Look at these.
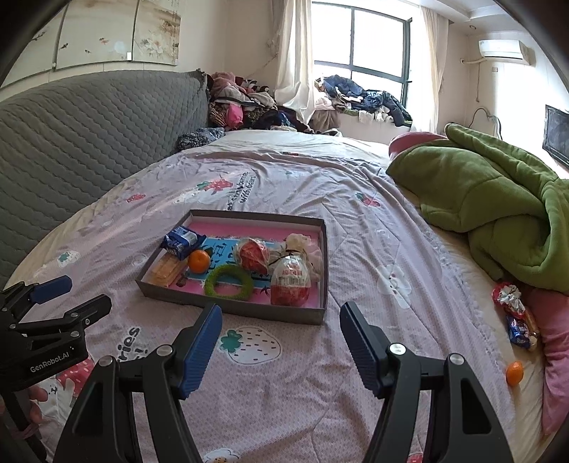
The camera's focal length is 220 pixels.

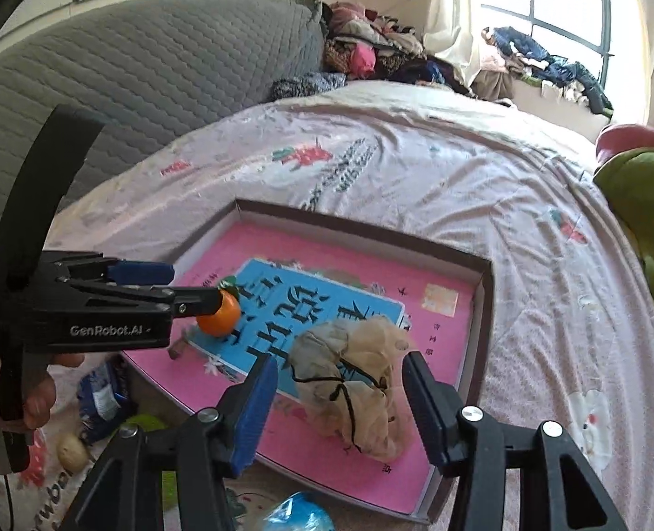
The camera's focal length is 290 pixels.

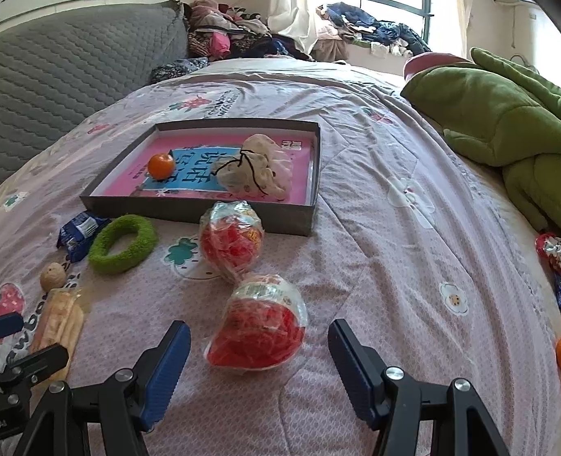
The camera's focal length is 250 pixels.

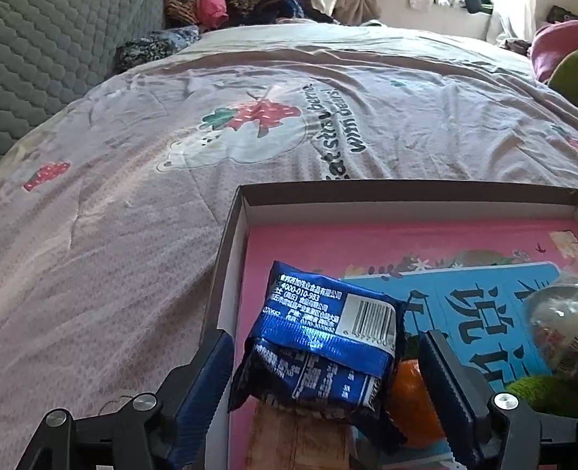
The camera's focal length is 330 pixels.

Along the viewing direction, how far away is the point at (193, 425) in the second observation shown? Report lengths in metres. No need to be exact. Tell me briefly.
Roughly 0.07 metres.

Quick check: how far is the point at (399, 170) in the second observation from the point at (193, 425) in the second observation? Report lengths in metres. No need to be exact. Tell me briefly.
Roughly 0.43 metres.

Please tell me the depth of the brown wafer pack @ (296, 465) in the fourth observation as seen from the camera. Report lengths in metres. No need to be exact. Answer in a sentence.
The depth is 0.10 metres.

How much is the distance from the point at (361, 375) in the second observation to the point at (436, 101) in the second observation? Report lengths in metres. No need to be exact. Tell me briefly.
Approximately 1.14 metres.

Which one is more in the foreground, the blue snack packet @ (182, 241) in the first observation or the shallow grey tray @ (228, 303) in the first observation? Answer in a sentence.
The shallow grey tray is the nearer one.

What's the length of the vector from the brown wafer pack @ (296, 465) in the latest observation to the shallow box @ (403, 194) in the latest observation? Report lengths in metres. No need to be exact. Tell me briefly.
Best guess: 0.19 metres.

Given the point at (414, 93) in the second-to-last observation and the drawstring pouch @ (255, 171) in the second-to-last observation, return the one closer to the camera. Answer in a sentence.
It's the drawstring pouch @ (255, 171) in the second-to-last observation.

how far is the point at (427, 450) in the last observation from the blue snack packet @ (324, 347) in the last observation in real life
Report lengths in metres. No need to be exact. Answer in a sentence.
I get 0.08 metres.

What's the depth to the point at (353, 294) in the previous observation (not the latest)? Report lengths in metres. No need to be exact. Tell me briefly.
Maybe 0.19 metres.

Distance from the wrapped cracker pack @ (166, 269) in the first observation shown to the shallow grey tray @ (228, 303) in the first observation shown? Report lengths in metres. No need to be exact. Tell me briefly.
Estimated: 0.13 metres.

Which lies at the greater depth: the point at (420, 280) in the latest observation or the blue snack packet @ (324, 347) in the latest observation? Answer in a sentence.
The point at (420, 280) in the latest observation is the farther one.

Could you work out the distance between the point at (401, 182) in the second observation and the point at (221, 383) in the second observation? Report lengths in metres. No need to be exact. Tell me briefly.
0.35 metres

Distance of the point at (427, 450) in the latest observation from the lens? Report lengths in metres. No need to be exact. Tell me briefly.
Approximately 0.12 metres.

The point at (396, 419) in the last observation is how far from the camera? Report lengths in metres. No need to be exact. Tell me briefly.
Approximately 0.11 metres.

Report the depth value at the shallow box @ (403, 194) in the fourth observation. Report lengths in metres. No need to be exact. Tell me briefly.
Somewhere near 0.23 metres.

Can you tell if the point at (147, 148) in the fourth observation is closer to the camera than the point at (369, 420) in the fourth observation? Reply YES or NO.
NO

